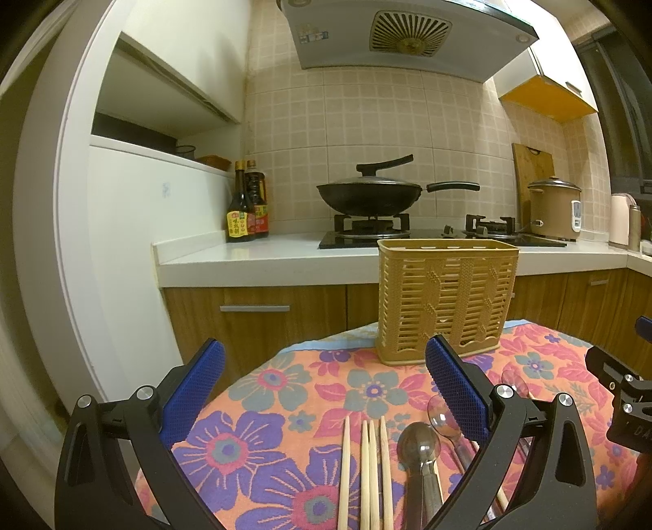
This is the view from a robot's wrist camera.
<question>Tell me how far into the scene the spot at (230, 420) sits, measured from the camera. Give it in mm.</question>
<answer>I'd say 201 millimetres.</answer>
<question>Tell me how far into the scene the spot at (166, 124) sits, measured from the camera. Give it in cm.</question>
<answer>About 72.0 centimetres from the camera.</answer>
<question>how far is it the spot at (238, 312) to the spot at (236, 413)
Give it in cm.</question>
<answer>roughly 28.1 centimetres</answer>
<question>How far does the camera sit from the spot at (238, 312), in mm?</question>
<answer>I'd estimate 471 millimetres.</answer>
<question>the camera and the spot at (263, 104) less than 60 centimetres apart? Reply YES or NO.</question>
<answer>NO.</answer>
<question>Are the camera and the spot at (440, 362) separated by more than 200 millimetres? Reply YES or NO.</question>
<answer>NO.</answer>
